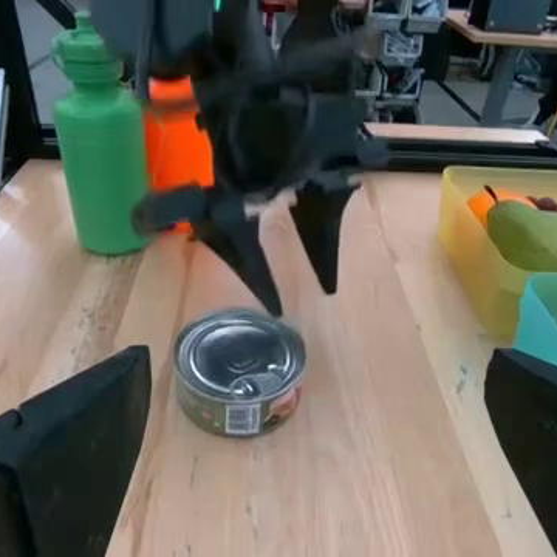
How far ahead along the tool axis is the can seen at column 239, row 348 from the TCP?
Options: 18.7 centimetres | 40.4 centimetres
18.7 centimetres
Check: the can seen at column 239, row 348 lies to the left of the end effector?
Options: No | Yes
Yes
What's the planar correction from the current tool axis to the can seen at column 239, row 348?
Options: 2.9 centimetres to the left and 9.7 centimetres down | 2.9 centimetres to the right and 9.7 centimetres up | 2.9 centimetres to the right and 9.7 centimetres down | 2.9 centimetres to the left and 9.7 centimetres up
2.9 centimetres to the left and 9.7 centimetres down
